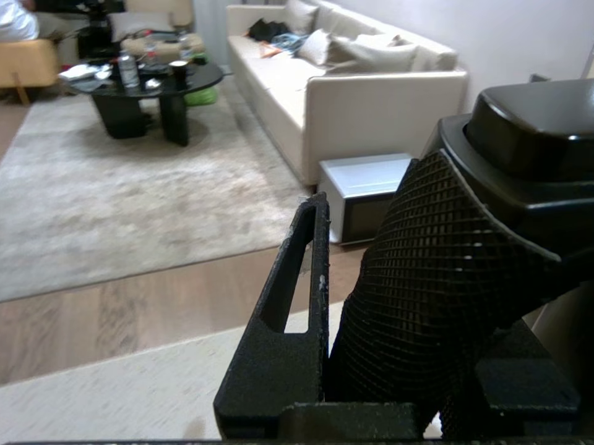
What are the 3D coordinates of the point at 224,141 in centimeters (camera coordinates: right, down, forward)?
(-50.8, -57.2, 290.2)

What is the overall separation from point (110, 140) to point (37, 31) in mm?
1232

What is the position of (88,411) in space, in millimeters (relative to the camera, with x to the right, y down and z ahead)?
(-165, 151, 331)

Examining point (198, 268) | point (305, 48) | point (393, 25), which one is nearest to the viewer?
point (198, 268)

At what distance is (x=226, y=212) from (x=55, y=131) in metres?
1.665

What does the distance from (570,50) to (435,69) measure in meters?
0.666

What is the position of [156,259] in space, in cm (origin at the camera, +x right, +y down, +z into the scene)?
(-62.2, 16.5, 184.9)

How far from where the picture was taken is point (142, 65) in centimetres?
260.6

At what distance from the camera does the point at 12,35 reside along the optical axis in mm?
3117

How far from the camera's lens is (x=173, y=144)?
9.331ft

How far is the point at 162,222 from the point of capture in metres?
2.090

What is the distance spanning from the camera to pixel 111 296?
1650 millimetres

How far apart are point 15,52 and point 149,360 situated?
11.948 feet

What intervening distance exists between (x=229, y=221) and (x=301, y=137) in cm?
57.4

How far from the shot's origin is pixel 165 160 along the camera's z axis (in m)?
2.654

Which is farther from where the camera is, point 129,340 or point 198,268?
point 198,268

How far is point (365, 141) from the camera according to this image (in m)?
1.982

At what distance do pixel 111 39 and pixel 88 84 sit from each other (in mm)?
2224

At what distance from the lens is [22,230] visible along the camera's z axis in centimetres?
201.1

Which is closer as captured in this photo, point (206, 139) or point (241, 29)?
point (206, 139)

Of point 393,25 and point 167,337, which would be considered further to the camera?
point 393,25

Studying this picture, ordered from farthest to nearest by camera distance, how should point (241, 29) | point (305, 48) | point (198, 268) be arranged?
1. point (241, 29)
2. point (305, 48)
3. point (198, 268)

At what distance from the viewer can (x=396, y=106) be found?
6.271 feet
